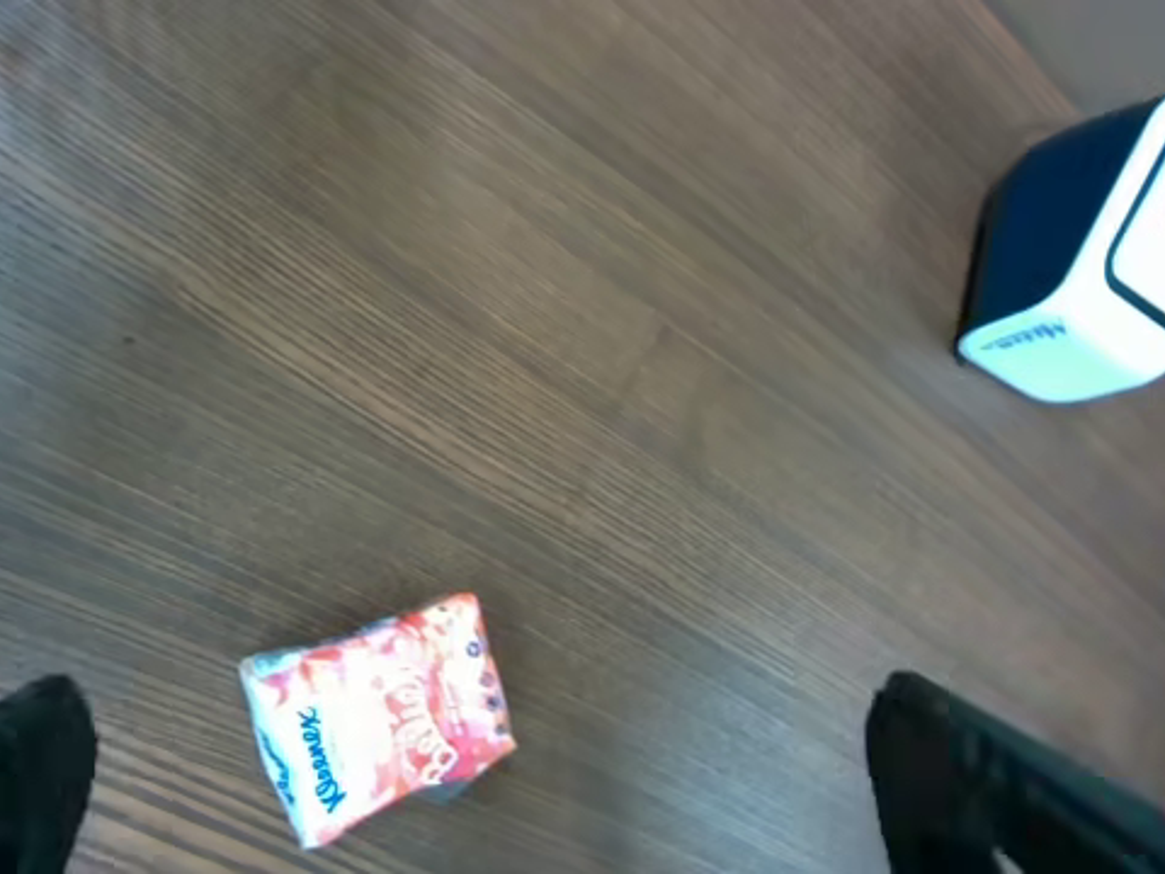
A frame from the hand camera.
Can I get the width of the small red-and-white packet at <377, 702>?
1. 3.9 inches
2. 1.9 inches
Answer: 2.
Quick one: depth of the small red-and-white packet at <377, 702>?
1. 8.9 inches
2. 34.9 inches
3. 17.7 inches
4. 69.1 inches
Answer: 1.
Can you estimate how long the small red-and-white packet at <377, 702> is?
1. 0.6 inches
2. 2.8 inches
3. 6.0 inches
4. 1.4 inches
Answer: 2.
